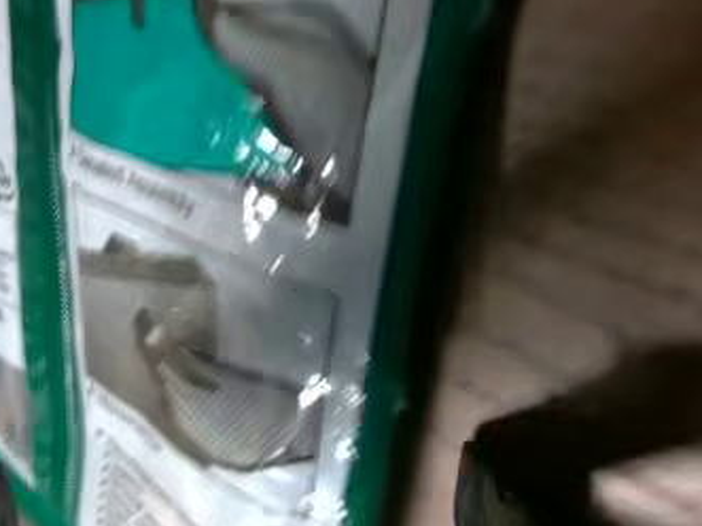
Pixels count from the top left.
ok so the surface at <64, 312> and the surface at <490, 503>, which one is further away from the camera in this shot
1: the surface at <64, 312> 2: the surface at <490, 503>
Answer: 1
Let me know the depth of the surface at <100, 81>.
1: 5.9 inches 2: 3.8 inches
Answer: 2
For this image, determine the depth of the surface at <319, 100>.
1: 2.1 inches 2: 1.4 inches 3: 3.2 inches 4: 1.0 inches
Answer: 3
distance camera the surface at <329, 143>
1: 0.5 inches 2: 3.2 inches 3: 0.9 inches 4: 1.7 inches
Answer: 2
